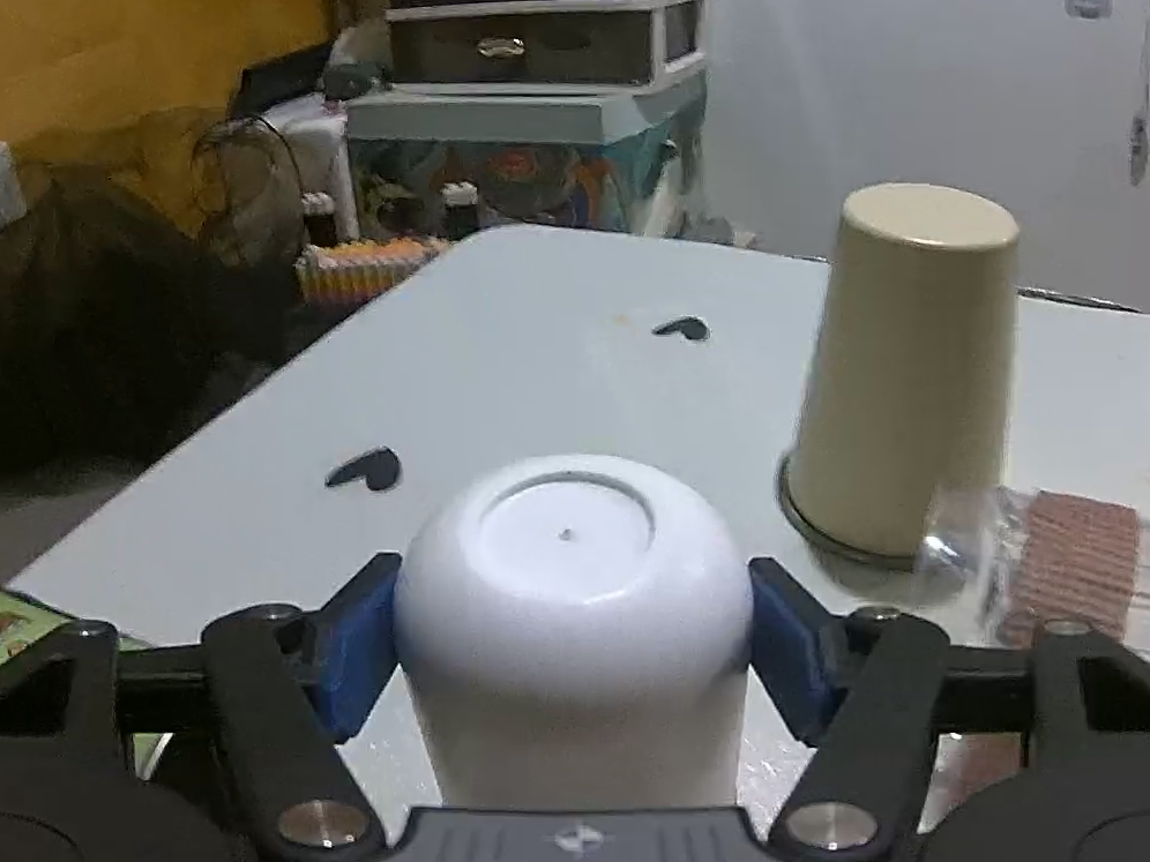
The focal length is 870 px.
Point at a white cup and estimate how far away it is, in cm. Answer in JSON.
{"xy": [575, 600], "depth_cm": 11.0}
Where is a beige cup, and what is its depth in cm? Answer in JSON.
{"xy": [902, 424], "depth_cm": 24.5}
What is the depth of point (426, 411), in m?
0.361
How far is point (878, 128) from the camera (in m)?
0.970
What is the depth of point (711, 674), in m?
0.114
